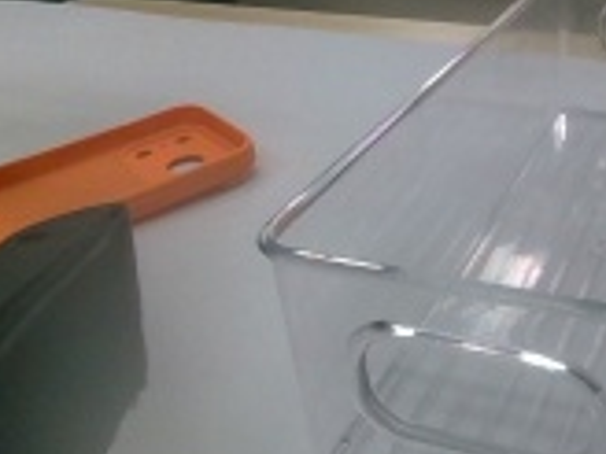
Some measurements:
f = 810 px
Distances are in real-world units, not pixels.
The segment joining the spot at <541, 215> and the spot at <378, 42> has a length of 24 cm.
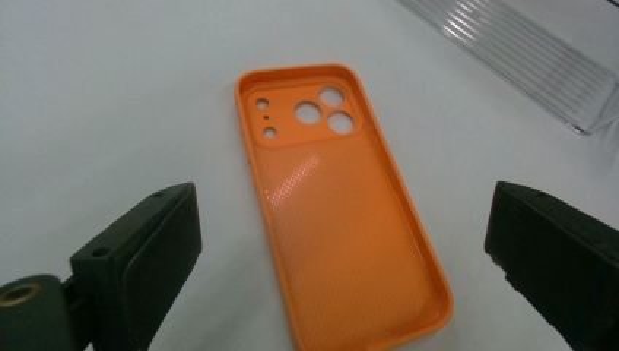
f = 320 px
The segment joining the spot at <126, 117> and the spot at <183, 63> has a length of 5 cm.
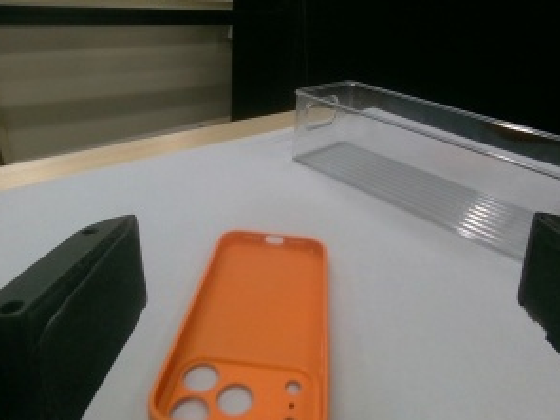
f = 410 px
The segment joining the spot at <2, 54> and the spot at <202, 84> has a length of 75 cm.
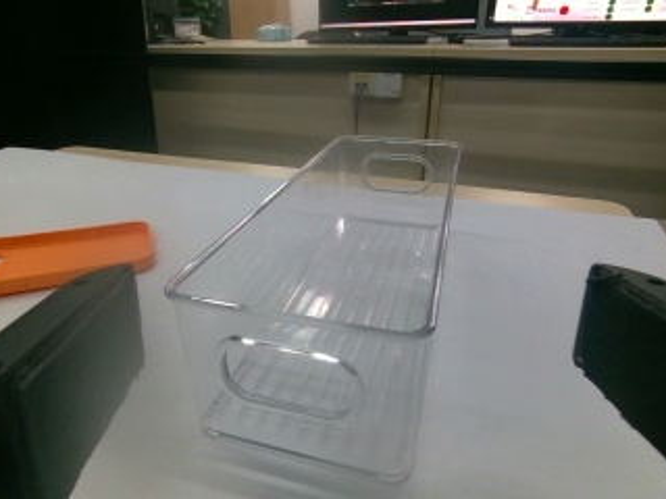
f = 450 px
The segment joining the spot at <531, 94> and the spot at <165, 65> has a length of 111 cm.
